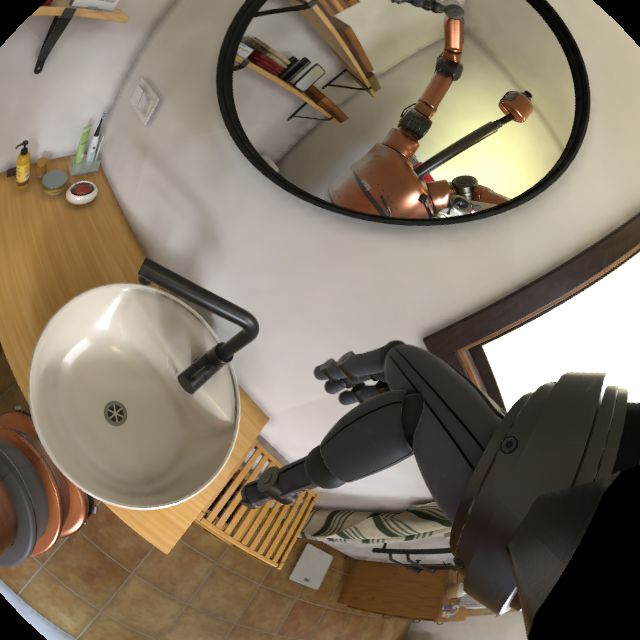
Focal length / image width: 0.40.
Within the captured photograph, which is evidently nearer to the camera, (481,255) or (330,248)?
(481,255)

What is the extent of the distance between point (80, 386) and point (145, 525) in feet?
1.055

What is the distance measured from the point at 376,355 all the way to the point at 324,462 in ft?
0.203

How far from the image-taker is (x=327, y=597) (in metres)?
1.026

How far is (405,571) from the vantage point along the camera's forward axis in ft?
3.473

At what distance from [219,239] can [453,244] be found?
0.439 m

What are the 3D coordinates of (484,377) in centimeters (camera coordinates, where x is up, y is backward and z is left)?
(-11.9, -43.8, -33.9)

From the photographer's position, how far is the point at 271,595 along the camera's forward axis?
2.770 ft

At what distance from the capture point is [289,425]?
67.8cm

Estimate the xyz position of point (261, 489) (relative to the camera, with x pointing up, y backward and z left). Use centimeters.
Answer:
(-7.3, -9.0, 2.5)

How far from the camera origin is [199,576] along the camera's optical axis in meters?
0.699

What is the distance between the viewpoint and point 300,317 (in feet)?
1.613

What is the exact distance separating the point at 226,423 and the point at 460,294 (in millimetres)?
507

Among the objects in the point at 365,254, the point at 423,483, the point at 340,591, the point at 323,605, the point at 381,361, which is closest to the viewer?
the point at 381,361

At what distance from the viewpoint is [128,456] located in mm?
360

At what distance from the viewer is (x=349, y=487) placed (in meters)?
0.741

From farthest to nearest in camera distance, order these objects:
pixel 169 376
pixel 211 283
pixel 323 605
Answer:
pixel 323 605 → pixel 211 283 → pixel 169 376

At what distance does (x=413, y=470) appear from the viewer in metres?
0.581

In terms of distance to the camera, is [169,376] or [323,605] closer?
[169,376]

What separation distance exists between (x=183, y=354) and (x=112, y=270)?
339mm

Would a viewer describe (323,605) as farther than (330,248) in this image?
Yes

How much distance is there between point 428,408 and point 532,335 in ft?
1.603

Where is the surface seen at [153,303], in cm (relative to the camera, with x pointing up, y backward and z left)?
(3.5, -45.9, 35.4)
